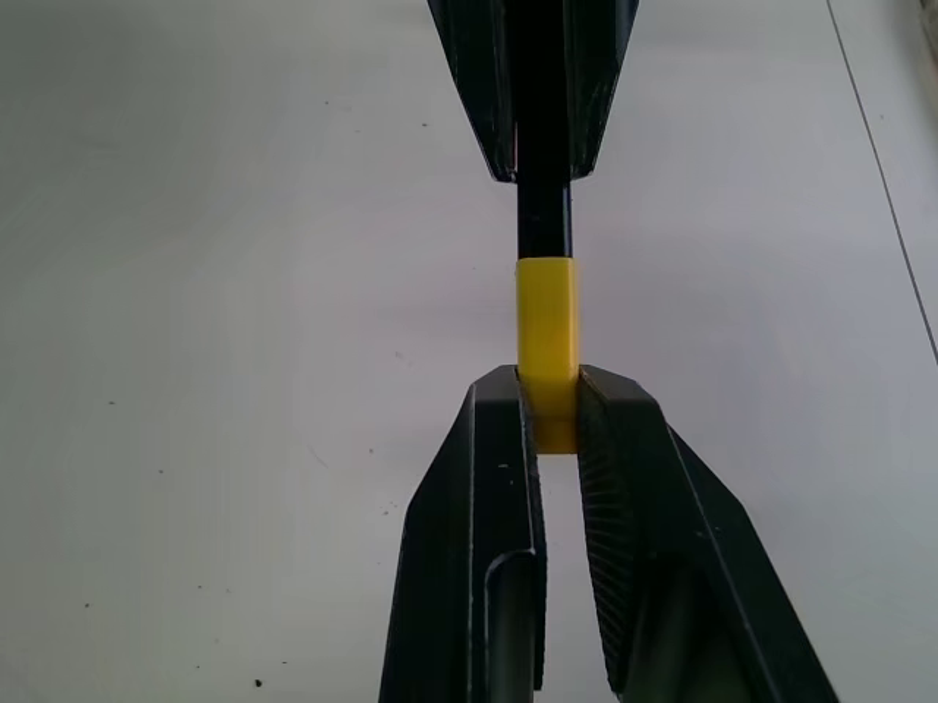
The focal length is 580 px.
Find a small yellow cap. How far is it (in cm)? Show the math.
Location: (545, 314)
Opposite edges: (548, 258), (548, 451)
Apparent size = 451 − 258 = 193 px
True size ≈ 3.1 cm
Distance from the camera = focal length × true size / apparent size = 580 × 3.1 / 193 = 9.3 cm
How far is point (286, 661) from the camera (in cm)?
15.3
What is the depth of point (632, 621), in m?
0.065
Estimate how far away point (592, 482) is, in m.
0.082
